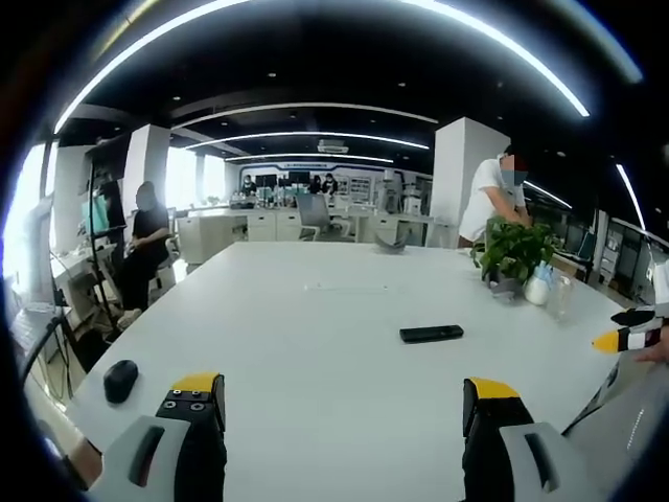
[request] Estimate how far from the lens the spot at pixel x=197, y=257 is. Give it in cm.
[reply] About 261.7 cm
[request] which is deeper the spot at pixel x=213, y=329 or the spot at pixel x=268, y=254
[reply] The spot at pixel x=268, y=254
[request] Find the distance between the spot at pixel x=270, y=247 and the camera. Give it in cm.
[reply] About 107.9 cm
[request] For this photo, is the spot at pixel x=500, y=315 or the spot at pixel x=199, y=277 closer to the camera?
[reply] The spot at pixel x=500, y=315
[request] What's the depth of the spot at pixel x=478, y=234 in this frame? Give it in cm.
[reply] About 137.9 cm
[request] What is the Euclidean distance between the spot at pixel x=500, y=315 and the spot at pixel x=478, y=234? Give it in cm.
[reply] About 107.3 cm
